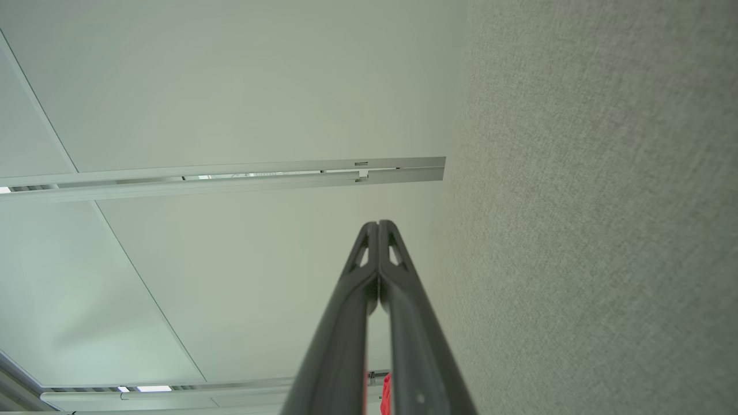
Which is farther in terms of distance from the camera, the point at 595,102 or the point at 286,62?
the point at 286,62

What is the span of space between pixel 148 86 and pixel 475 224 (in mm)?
786

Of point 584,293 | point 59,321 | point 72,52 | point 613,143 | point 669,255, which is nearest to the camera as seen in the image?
point 669,255

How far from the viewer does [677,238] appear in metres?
0.11

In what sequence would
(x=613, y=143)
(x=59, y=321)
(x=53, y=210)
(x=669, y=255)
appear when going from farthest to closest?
(x=59, y=321) > (x=53, y=210) > (x=613, y=143) > (x=669, y=255)

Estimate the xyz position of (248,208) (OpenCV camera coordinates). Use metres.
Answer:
(-0.350, 0.005, 0.832)

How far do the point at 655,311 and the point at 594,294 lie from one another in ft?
0.10

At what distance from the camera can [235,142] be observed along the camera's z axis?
0.73 metres

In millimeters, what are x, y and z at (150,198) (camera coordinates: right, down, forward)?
(-621, -25, 800)

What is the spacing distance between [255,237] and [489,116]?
2.615ft

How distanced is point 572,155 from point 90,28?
0.92m

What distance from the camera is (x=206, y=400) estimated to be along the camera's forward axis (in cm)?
133.5

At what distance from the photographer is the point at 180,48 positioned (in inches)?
24.30

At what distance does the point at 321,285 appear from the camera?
3.306 ft

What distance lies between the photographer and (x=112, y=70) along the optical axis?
632mm

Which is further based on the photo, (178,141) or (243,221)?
(243,221)

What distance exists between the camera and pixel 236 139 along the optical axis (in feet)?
2.40

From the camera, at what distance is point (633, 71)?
0.409ft

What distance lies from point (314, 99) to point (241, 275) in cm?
63.8

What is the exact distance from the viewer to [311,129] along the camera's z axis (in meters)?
0.72

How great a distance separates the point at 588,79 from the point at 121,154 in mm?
971

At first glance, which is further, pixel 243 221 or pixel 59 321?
pixel 59 321

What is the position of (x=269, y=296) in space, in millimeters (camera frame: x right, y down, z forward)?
(-354, 322, 1023)
